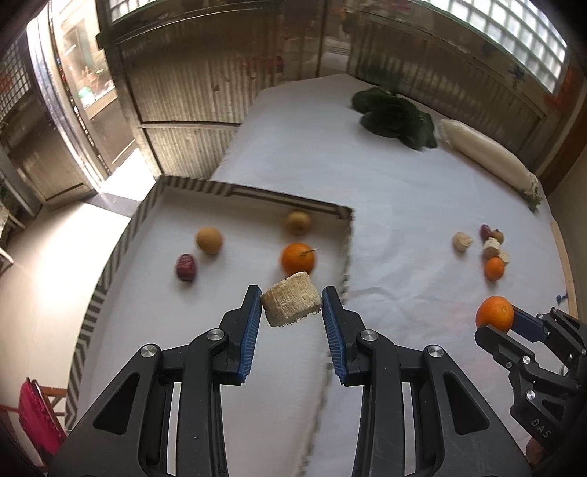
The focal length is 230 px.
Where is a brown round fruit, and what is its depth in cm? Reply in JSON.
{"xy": [298, 222], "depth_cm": 21.9}
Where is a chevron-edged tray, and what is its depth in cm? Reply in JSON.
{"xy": [109, 264], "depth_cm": 17.2}
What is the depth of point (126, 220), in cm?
117.0
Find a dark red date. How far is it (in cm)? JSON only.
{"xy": [186, 266], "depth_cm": 19.4}
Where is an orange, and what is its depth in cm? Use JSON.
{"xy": [297, 257], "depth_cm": 19.0}
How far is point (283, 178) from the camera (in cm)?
27.9
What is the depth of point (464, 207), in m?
0.277
